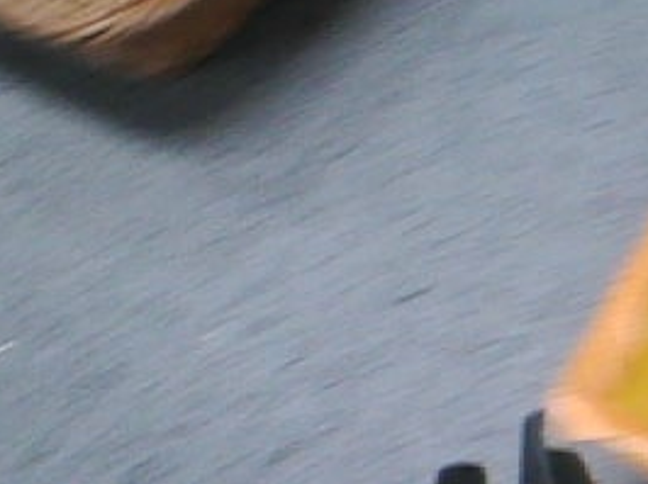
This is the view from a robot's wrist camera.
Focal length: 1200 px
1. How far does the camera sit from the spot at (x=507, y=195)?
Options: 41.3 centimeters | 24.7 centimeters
41.3 centimeters
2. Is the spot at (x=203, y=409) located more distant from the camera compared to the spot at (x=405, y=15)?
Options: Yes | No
No
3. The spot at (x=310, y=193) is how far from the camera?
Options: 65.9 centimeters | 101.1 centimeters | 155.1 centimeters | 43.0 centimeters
43.0 centimeters
